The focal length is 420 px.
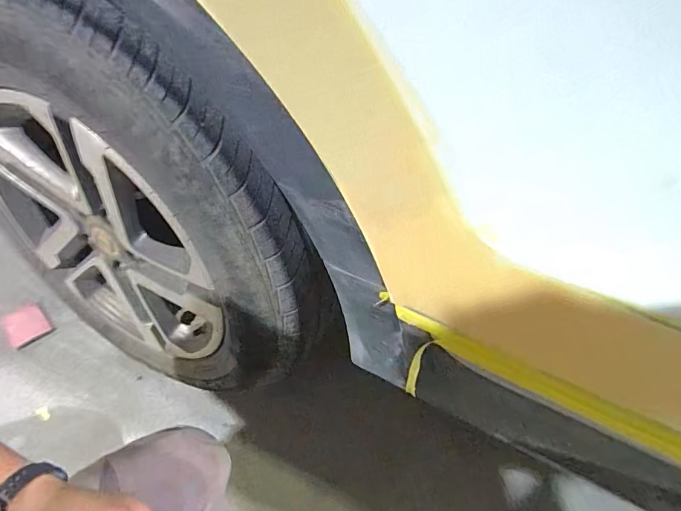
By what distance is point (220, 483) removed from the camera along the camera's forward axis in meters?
0.495

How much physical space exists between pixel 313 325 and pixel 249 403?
33.9 centimetres

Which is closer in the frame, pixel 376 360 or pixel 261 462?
pixel 376 360

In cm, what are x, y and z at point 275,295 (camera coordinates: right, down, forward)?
(-7.4, 4.4, 46.5)

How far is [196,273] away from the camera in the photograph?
0.499 metres

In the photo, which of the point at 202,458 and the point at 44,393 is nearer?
the point at 202,458

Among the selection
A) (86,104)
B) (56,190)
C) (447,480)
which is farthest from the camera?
(447,480)

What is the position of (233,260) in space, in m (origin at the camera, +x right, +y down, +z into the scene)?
(-0.115, 0.005, 0.435)

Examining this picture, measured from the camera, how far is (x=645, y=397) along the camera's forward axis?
0.288 metres

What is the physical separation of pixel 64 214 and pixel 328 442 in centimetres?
57.7

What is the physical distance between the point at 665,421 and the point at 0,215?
2.935 ft

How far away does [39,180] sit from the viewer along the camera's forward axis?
1.788 ft

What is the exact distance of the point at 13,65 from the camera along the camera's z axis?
388mm

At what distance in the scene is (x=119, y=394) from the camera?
76.9cm

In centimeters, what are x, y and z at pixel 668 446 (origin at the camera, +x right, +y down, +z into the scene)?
(22.4, 13.1, 30.6)

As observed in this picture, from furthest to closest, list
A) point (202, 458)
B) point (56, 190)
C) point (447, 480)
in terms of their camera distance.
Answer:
point (447, 480) > point (56, 190) > point (202, 458)

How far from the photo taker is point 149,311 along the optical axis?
0.665 metres

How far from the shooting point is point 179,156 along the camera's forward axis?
1.251 feet

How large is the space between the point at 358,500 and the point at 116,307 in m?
0.532

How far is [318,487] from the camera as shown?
0.710 metres

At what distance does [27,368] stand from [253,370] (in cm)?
54.0

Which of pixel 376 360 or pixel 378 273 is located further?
pixel 376 360

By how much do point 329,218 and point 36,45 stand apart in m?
0.317
